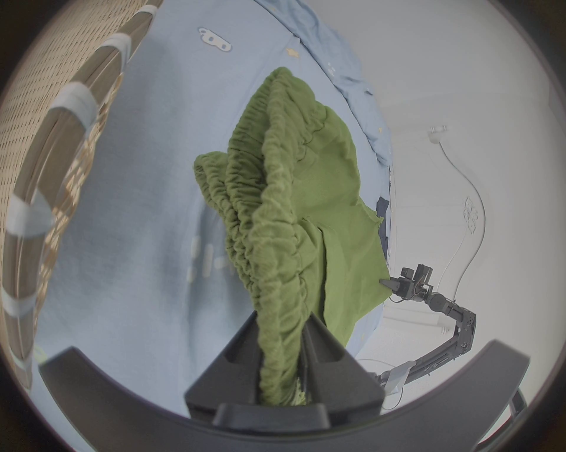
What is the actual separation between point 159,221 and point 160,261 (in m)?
0.027

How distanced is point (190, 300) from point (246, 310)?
0.059 meters

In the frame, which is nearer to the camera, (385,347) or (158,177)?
(158,177)

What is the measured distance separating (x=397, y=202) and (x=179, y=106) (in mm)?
1198

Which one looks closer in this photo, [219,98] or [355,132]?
[219,98]

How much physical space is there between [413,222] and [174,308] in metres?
1.173

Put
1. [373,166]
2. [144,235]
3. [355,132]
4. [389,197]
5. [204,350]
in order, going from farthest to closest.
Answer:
[389,197]
[373,166]
[355,132]
[204,350]
[144,235]

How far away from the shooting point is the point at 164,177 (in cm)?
8.8

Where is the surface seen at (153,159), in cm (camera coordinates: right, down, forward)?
(-9.0, -4.7, 8.1)

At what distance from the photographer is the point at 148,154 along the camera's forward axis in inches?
3.09

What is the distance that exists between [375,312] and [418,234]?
0.562m

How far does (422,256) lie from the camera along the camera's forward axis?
724 mm

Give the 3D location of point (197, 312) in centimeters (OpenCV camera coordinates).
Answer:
(-6.8, 6.8, 10.3)

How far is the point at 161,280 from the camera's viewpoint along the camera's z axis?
8.5 centimetres

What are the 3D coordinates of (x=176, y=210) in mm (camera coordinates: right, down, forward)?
(-76, -11, 95)

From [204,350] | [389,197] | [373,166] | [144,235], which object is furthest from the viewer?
[389,197]

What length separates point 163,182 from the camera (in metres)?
0.088

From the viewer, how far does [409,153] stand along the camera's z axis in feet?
2.858

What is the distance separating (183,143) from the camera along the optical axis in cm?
9.6

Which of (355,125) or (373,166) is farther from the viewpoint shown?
(373,166)

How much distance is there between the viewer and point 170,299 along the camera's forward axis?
3.48 inches

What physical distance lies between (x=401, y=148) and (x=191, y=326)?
1461 mm

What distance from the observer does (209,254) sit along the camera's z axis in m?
0.113
